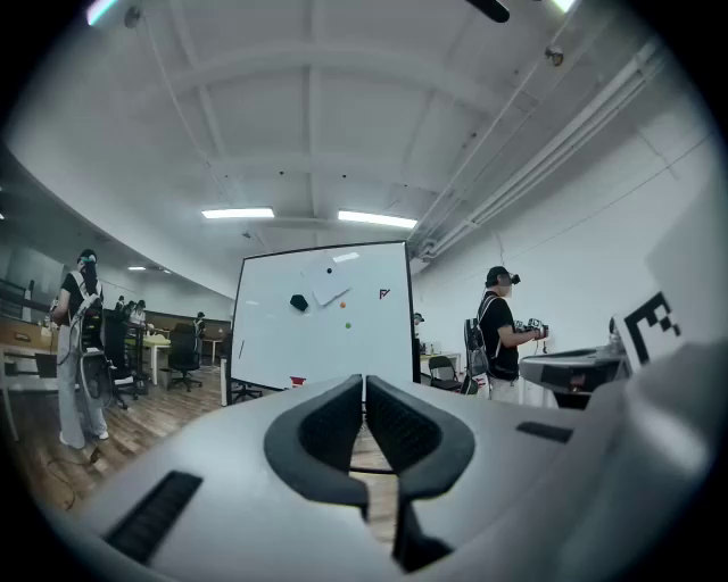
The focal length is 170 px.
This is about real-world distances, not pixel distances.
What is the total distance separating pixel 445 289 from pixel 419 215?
1.80 metres

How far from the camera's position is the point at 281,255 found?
44.49 inches

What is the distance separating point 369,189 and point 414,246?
6.330 feet

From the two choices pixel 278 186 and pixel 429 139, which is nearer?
pixel 429 139

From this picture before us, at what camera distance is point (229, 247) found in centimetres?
399.3

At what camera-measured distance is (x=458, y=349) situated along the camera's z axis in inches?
123.20

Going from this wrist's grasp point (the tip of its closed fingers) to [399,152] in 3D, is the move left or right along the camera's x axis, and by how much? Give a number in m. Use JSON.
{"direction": "right", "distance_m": 0.554}

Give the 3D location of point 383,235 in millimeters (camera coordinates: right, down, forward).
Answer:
(482, -1328, 4016)

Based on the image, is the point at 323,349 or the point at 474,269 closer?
the point at 323,349

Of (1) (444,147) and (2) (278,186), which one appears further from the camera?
(2) (278,186)

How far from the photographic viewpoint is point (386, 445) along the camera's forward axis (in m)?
0.08

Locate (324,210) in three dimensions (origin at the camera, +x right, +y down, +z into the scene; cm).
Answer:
(-85.6, -175.2, 350.8)

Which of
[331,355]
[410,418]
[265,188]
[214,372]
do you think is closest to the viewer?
[410,418]

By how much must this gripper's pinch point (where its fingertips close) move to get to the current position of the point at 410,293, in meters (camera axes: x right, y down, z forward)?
(0.247, -0.036, 0.817)

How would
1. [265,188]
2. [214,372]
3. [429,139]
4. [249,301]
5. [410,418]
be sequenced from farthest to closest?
[214,372] → [265,188] → [429,139] → [249,301] → [410,418]

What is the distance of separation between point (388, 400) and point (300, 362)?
3.216 ft

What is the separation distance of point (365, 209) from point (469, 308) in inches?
116.41

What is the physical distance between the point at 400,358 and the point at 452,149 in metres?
3.10

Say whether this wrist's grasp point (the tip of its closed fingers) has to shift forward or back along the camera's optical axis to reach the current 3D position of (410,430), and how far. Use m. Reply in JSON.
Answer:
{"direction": "back", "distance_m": 0.046}

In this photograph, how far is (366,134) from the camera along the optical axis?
6.470ft

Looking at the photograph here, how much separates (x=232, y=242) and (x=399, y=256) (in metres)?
4.82

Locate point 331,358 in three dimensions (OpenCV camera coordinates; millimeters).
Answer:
(-177, 373, 893)

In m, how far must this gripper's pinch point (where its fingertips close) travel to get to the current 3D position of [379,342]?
0.81

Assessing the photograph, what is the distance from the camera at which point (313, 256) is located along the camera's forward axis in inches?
42.52

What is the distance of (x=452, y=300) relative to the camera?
350.4cm

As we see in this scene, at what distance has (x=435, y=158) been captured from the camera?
226.6 centimetres

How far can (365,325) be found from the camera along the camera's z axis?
0.92 m
